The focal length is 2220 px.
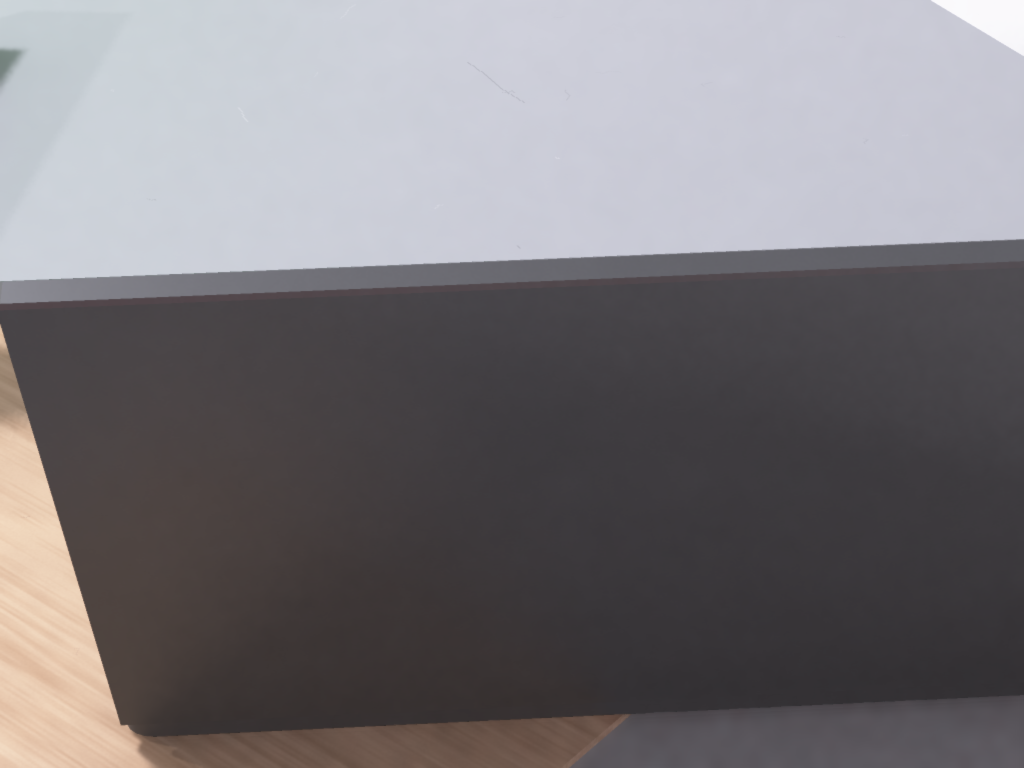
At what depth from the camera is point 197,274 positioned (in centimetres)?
47.5

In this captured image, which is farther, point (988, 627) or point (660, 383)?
point (988, 627)

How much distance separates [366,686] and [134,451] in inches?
4.99

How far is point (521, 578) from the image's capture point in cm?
57.0

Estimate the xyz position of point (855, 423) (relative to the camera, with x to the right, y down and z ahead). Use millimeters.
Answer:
(81, 9, 522)

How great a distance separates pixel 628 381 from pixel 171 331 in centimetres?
10.3

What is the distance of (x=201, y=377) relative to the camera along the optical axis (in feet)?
1.620

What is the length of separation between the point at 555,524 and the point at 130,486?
4.11 inches

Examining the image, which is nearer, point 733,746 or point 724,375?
point 724,375

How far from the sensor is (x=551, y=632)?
59.3 cm

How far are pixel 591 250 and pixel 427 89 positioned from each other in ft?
0.530

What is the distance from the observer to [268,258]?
86.1 cm

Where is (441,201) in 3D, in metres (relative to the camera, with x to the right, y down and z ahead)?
(-0.028, -0.074, 0.897)

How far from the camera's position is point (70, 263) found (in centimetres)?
86.0

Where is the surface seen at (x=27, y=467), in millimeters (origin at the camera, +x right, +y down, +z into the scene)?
(-162, 28, 741)

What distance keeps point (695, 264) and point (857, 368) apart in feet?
0.172

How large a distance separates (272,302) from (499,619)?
0.146 m

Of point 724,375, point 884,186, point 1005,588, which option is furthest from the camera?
point 884,186

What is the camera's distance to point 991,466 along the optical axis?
540 millimetres

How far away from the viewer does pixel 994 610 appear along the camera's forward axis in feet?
1.956

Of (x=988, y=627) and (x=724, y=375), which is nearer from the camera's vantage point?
(x=724, y=375)

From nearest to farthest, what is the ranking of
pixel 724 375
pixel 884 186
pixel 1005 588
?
pixel 724 375 < pixel 1005 588 < pixel 884 186

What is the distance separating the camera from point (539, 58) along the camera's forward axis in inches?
39.76
